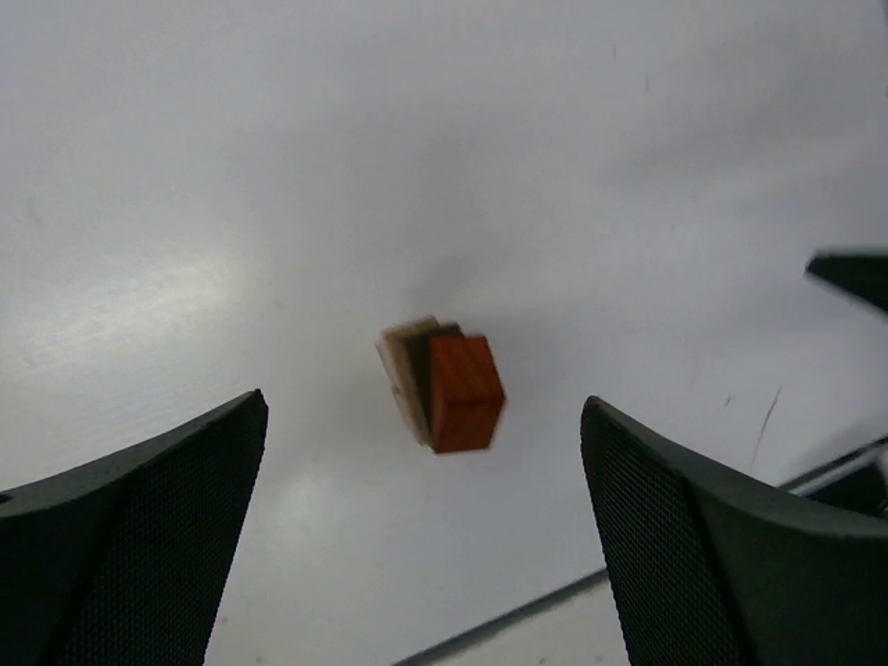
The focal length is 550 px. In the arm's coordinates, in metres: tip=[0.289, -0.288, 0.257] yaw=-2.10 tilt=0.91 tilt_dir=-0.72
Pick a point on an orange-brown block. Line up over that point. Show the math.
Orange-brown block: pixel (466, 387)
Where the gripper would land: (356, 363)
Gap right in the image: about 0.040 m
Gap up in the image: about -0.005 m
Image right, in the arm's axes = (cos(yaw), sin(yaw)) = (cos(-2.10), sin(-2.10)) = (-0.505, -0.863)
Image up, in the arm's axes = (-sin(yaw), cos(yaw)) = (0.863, -0.505)
Move = gap right * image right + gap up * image up = 0.040 * (-0.505, -0.863) + (-0.005) * (0.863, -0.505) = (-0.025, -0.032) m
Target = tip + move = (0.289, -0.288) + (-0.025, -0.032) = (0.264, -0.320) m
Distance to move = sqrt((-0.025)^2 + (-0.032)^2) = 0.041 m
Lined up before the move (within 0.02 m)? 0.041 >= 0.02, so no
